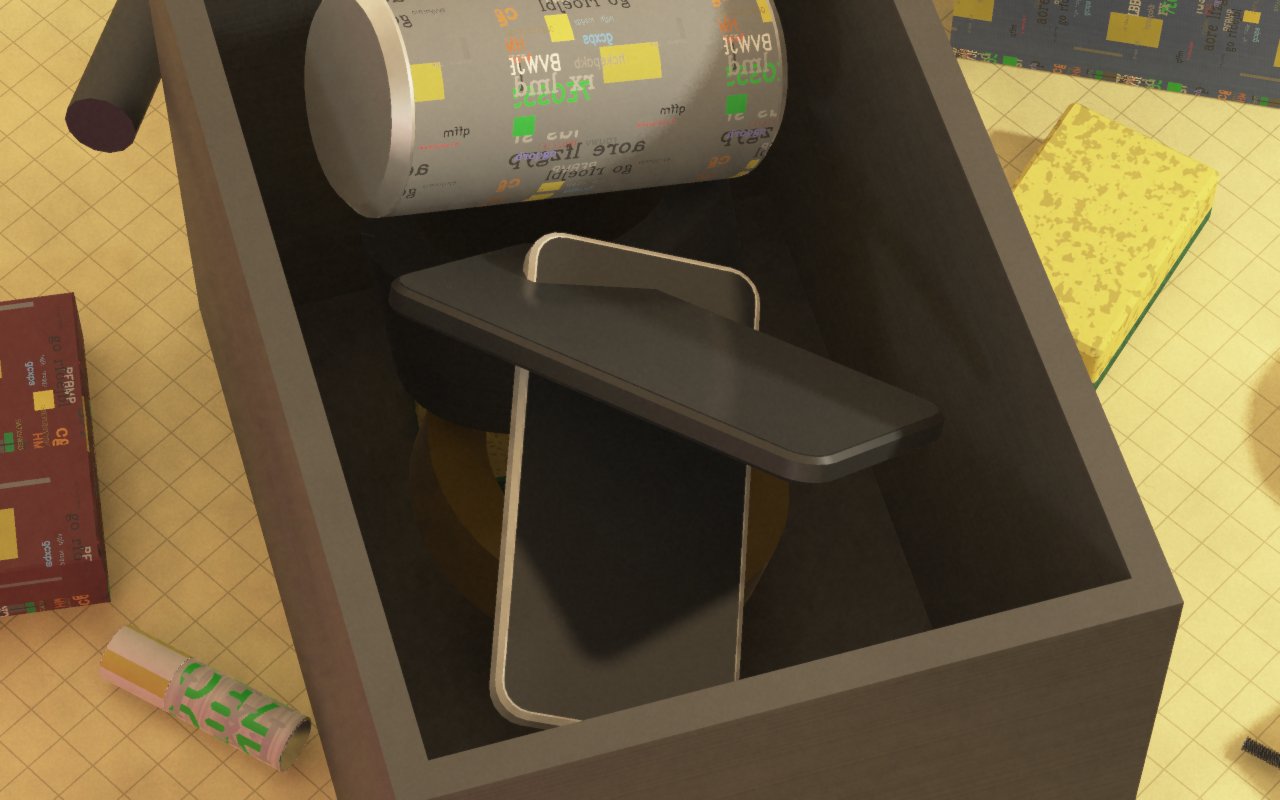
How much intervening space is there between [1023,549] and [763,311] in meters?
0.221

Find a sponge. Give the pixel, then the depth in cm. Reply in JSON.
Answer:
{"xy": [1110, 224], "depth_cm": 127.1}

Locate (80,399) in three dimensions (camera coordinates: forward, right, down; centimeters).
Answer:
(123.1, -17.4, 0.0)

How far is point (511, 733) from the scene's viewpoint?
3.931 ft

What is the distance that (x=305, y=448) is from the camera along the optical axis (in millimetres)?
998

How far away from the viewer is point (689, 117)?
109.2 cm

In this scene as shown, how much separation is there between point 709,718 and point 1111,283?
34.9cm

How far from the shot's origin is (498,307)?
3.464 feet

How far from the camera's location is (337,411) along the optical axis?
1.259m

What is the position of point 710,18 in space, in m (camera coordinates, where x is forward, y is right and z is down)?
(1.093, 0.019, -0.105)

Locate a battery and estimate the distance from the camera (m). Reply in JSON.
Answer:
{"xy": [205, 697], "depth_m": 1.188}

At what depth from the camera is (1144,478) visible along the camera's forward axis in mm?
1250

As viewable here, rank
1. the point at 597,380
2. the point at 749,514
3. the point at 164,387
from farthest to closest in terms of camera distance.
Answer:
1. the point at 164,387
2. the point at 749,514
3. the point at 597,380

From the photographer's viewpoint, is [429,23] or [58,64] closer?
[429,23]

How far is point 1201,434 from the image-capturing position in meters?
1.259

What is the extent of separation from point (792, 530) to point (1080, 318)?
0.375 ft

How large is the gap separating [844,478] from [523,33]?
238mm

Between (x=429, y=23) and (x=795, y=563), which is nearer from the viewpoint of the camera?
(x=429, y=23)

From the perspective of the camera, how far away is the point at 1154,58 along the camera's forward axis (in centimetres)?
131.7
